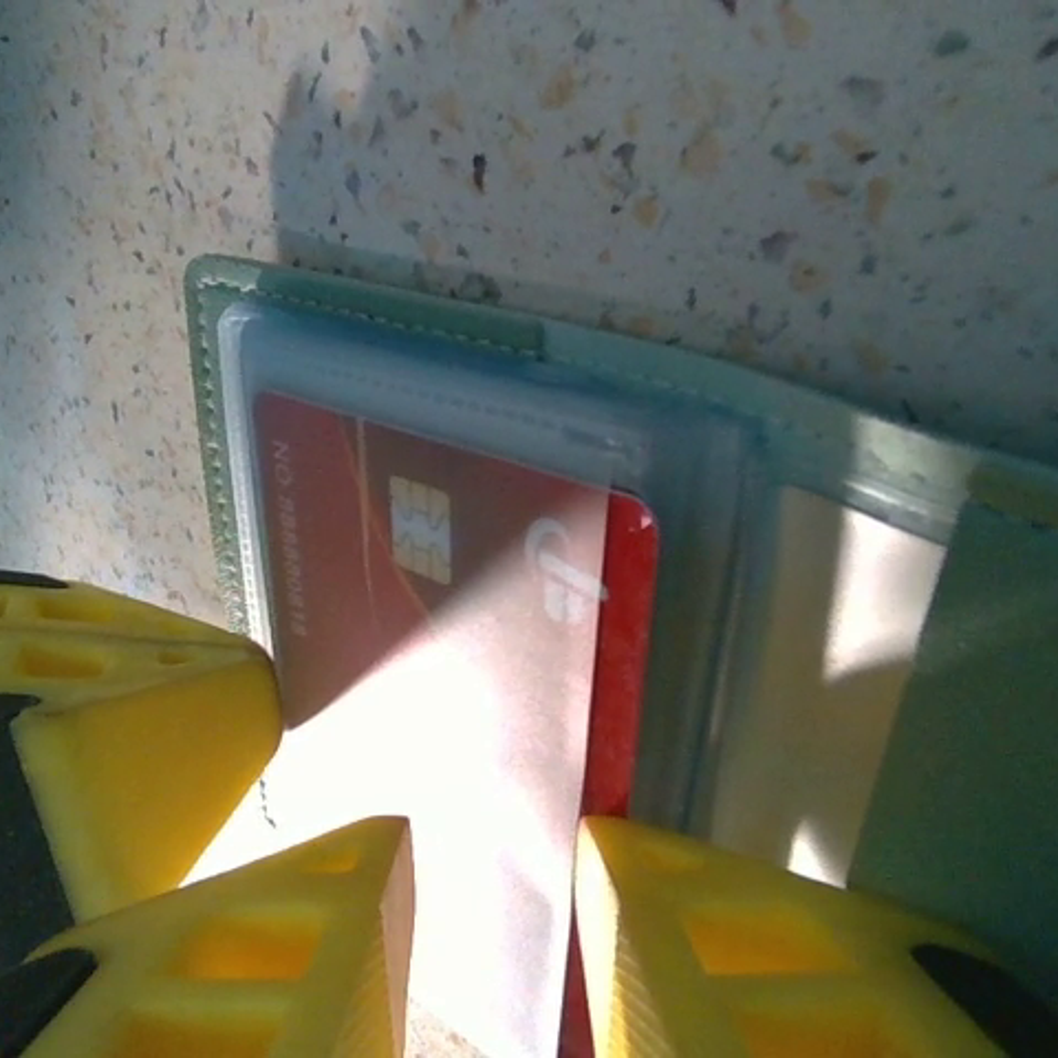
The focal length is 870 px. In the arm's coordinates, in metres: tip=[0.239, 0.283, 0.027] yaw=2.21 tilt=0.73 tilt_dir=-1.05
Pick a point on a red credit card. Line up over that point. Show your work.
Red credit card: at (463, 594)
Where the gripper would land: (525, 834)
Gap right in the picture ≈ -0.008 m
Gap up in the picture ≈ 0.028 m
Picture right, in the arm's axes = (cos(yaw), sin(yaw)) = (cos(2.21), sin(2.21)) = (-0.597, 0.803)
Picture up, in the arm's axes = (-sin(yaw), cos(yaw)) = (-0.803, -0.597)
Move = gap right · picture right + gap up · picture up = -0.008 · (-0.597, 0.803) + 0.028 · (-0.803, -0.597) = (-0.018, -0.023) m
Goal = tip + move = (0.239, 0.283) + (-0.018, -0.023) = (0.221, 0.260) m
Length of the move = √((-0.018)² + (-0.023)²) = 0.029 m
Lined up before moving (within 0.02 m)? 0.029 ≥ 0.02, so no
